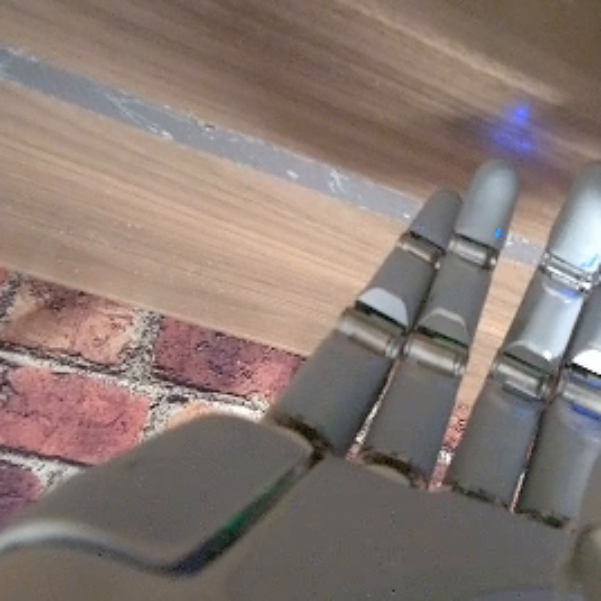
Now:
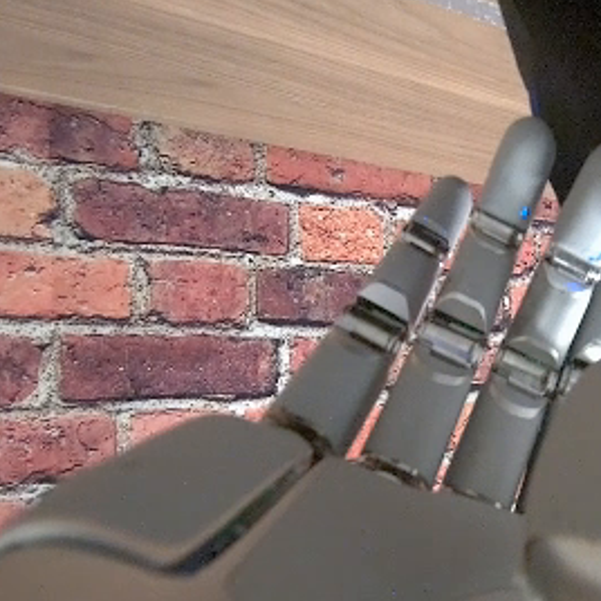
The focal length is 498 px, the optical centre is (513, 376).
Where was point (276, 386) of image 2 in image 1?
out of view
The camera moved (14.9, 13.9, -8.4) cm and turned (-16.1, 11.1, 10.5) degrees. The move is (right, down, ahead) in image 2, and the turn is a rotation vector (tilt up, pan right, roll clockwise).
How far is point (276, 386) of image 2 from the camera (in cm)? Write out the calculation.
Same point in image 1: out of view, so can't triangulate
Estimated depth ≈ 52.8 cm
